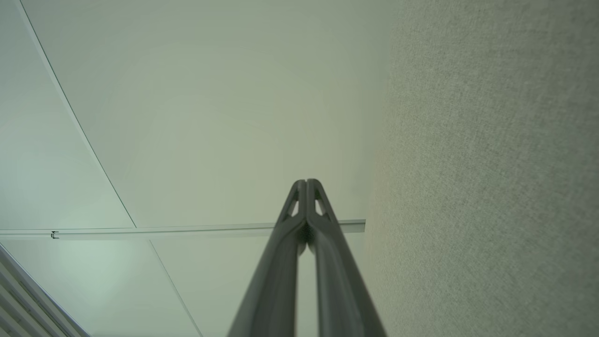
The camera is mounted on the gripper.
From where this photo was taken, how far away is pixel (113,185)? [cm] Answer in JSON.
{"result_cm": 61}
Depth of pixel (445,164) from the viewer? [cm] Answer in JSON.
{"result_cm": 18}
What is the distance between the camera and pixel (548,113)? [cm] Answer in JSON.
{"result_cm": 10}
